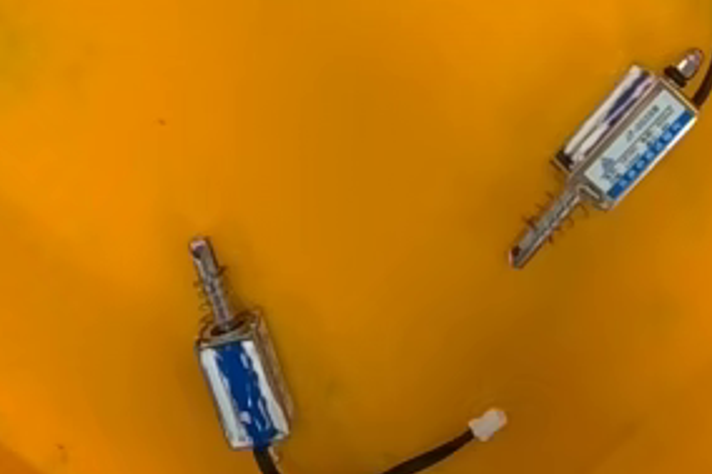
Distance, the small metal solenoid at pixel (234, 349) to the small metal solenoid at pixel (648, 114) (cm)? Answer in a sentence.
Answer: I'd say 10.7 centimetres.
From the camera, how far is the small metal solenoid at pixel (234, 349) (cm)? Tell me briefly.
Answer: Around 22.9 centimetres.
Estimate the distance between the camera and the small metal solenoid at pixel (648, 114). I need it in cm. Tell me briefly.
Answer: Roughly 21.1 centimetres from the viewpoint.
